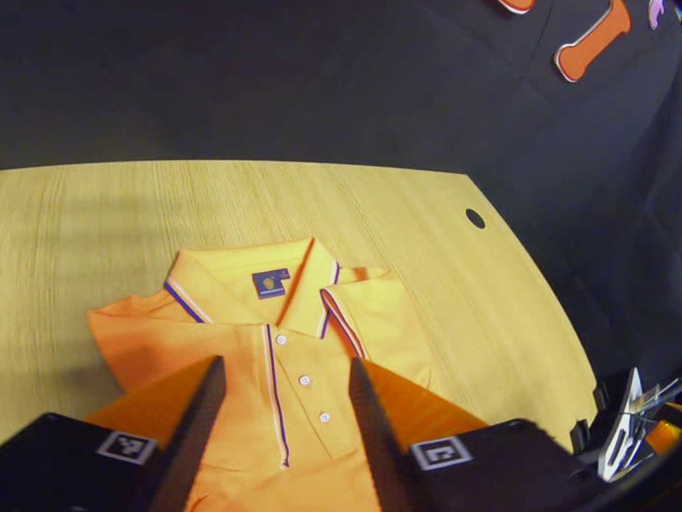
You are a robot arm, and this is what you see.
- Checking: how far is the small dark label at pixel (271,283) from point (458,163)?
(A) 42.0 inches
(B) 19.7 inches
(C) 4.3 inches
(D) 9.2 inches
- (B)
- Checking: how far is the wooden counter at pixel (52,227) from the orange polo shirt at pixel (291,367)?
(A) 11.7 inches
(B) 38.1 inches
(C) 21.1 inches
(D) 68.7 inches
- (A)
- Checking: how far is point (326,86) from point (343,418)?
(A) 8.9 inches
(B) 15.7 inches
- (B)
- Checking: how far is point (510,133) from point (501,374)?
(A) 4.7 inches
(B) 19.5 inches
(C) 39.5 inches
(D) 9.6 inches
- (B)
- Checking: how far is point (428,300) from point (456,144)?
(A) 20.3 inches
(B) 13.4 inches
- (B)
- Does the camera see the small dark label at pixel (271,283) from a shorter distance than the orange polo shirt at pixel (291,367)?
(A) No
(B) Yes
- (A)
